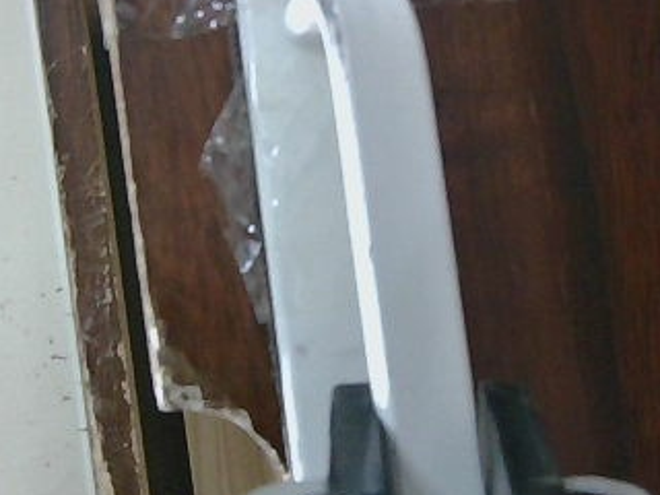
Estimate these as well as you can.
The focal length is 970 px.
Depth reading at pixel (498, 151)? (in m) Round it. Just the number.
0.19
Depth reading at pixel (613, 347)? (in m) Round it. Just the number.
0.29
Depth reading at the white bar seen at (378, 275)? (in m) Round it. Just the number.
0.14
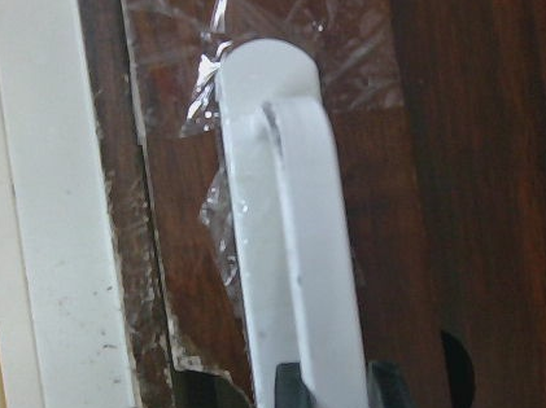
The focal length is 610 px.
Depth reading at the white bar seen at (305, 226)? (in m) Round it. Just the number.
0.14
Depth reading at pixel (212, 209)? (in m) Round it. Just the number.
0.18
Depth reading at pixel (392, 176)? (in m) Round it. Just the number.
0.19
